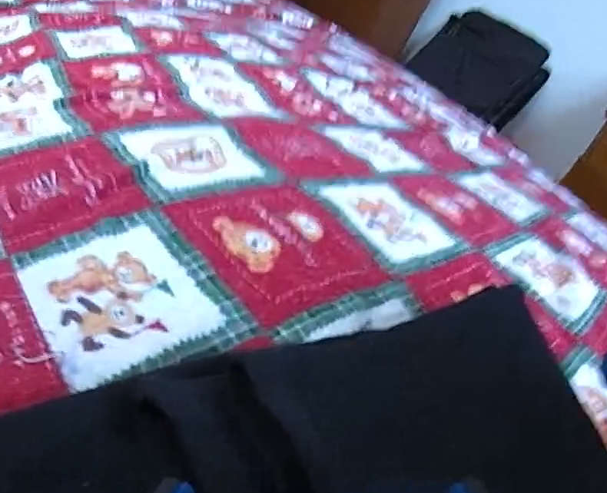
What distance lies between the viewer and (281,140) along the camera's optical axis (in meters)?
0.37

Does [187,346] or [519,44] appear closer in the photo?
[187,346]

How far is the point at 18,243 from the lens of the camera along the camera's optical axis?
198mm

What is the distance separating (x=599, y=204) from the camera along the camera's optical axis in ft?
4.68

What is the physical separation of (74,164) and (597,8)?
2431 mm

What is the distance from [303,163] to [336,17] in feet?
9.04

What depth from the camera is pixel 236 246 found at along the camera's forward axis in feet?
0.80

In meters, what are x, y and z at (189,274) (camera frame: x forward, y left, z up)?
(0.216, 0.053, -0.012)

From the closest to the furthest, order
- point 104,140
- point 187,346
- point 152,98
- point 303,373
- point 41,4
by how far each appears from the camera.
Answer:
point 303,373, point 187,346, point 104,140, point 152,98, point 41,4

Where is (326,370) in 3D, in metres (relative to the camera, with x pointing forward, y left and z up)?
(0.167, -0.008, -0.045)

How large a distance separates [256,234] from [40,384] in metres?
0.14

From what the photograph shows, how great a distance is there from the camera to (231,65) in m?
0.49

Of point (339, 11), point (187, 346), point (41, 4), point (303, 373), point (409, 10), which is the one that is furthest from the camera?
point (339, 11)

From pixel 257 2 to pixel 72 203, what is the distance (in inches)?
32.29

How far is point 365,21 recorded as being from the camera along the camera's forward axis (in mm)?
2575

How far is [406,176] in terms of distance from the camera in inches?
15.95

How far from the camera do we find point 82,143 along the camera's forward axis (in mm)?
281

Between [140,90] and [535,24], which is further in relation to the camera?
[535,24]

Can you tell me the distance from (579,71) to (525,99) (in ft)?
1.09

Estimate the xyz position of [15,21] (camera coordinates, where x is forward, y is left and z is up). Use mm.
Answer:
(440, 333, 293)

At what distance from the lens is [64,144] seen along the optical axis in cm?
27.6

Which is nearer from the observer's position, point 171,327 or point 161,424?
point 161,424

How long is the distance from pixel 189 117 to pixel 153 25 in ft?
0.83
